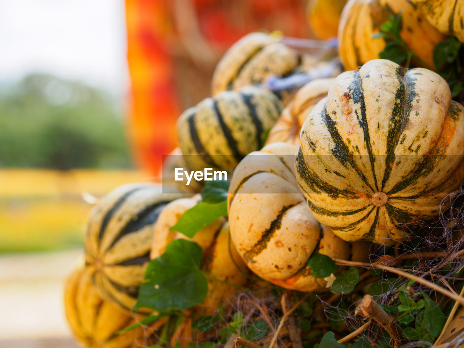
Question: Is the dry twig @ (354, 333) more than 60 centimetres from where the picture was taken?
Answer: no

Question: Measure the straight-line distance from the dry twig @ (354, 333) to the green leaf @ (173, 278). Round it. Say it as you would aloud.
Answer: fourteen centimetres

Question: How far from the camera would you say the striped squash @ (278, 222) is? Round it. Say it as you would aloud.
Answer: thirty-five centimetres

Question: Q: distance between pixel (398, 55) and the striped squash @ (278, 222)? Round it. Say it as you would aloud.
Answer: sixteen centimetres

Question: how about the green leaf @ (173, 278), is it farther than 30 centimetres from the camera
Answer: yes

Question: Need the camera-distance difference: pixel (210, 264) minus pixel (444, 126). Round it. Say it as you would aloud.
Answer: ten centimetres

